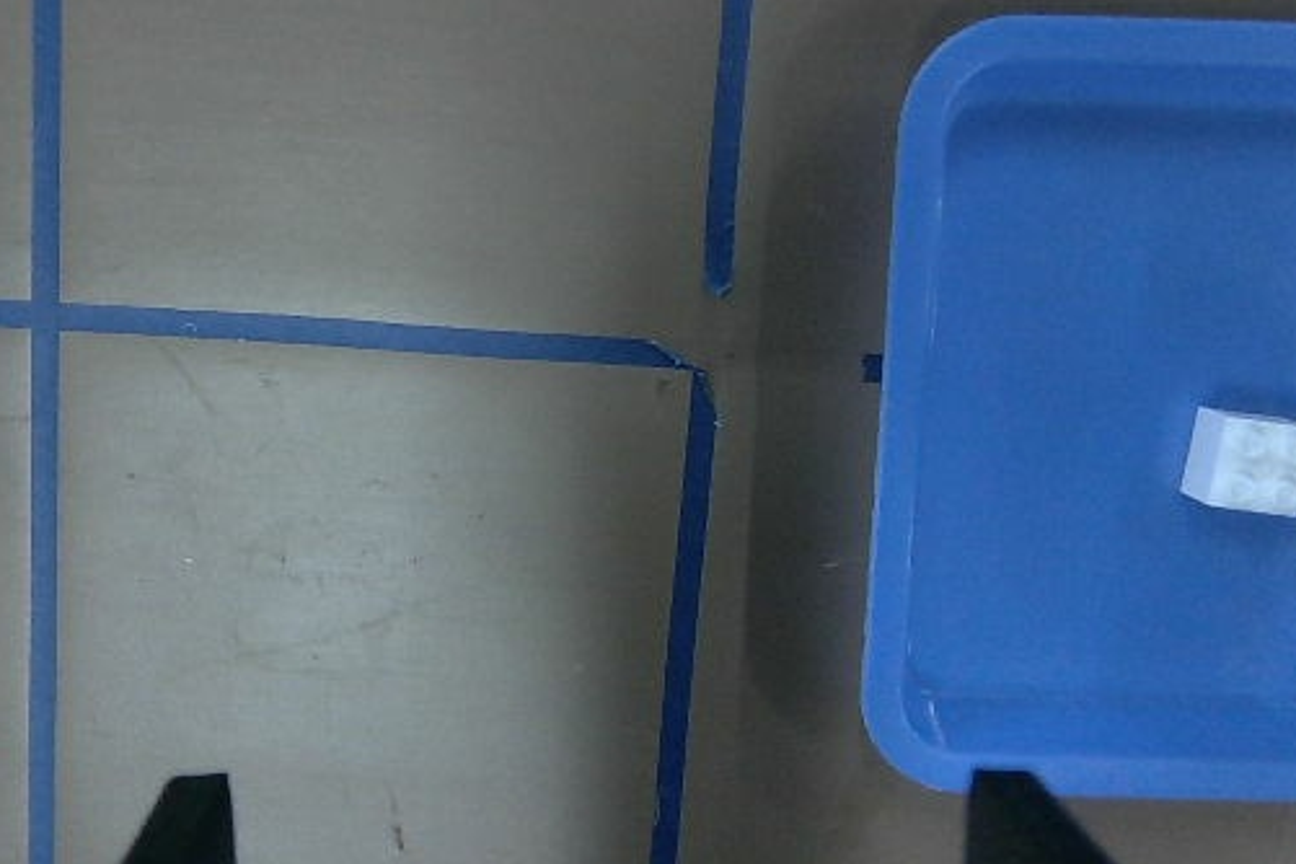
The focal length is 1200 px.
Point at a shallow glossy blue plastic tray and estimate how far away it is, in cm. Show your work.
Pixel: (1113, 231)
Opposite edges: (1099, 19), (1099, 792)
Size in the image = 792 - 19 = 773 px
True size ≈ 26.7 cm
Depth = focal length · true size / size in the image = 1200 · 26.7 / 773 = 41.4 cm
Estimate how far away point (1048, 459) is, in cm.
43.5
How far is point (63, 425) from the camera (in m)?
0.441
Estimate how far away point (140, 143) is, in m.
0.426
